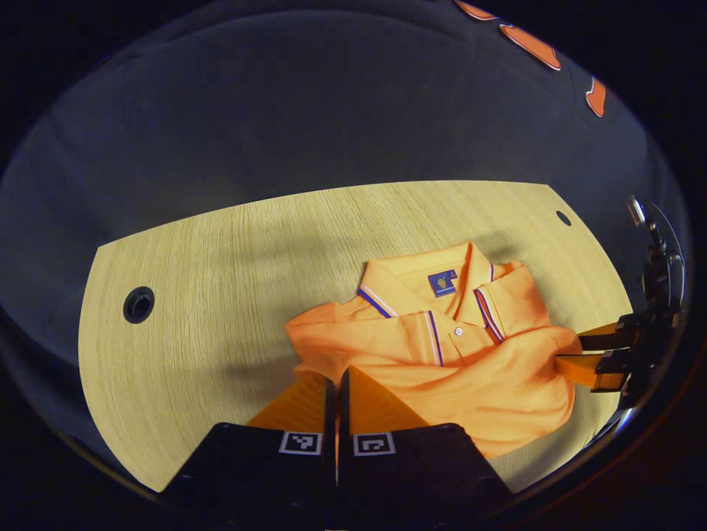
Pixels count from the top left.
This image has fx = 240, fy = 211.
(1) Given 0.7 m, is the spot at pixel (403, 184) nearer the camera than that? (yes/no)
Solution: yes
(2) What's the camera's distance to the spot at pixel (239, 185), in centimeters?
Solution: 25.7 cm
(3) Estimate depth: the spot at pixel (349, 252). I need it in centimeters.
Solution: 27.8 cm
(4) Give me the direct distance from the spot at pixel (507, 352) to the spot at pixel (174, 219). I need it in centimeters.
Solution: 47.6 cm
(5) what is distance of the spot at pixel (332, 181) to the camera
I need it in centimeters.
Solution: 30.8 cm
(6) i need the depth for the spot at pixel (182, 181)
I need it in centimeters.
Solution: 21.0 cm
